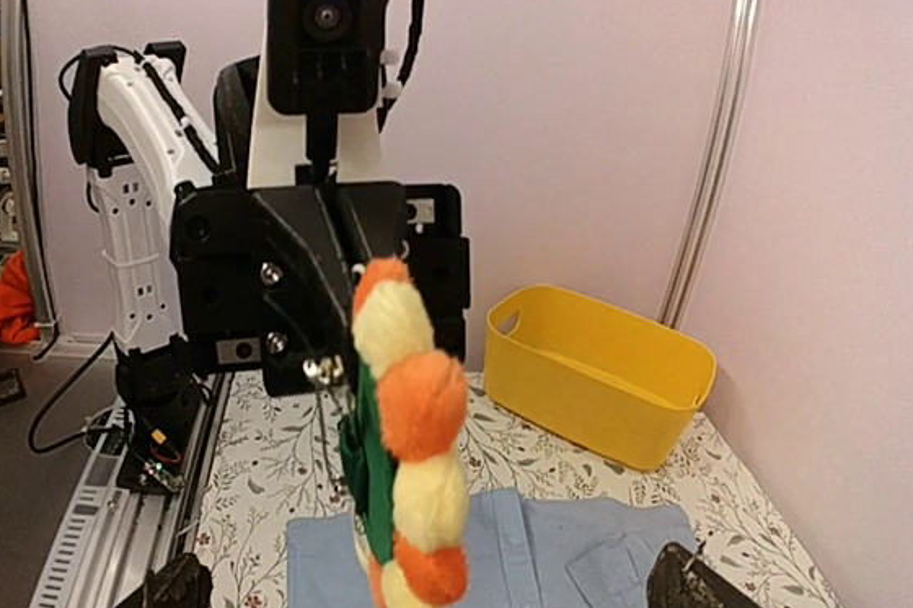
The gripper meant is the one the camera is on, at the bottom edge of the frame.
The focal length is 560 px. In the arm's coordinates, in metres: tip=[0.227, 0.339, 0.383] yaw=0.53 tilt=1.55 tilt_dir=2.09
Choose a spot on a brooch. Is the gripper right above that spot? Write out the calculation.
Brooch: at (411, 450)
Going straight down, the gripper lands at: (429, 585)
Gap right in the picture ≈ -0.005 m
Gap up in the picture ≈ -0.001 m
Picture right, in the arm's axes = (cos(yaw), sin(yaw)) = (cos(0.53), sin(0.53)) = (0.863, 0.506)
Picture up, in the arm's axes = (-sin(yaw), cos(yaw)) = (-0.506, 0.863)
Move = gap right × picture right + gap up × picture up = -0.005 × (0.863, 0.506) + (-0.001) × (-0.506, 0.863) = (-0.004, -0.003) m
New position = tip + move = (0.227, 0.339) + (-0.004, -0.003) = (0.223, 0.336) m
Distance to move = √((-0.004)² + (-0.003)²) = 0.005 m
Lined up (within 0.02 m)? 0.005 < 0.02, so yes
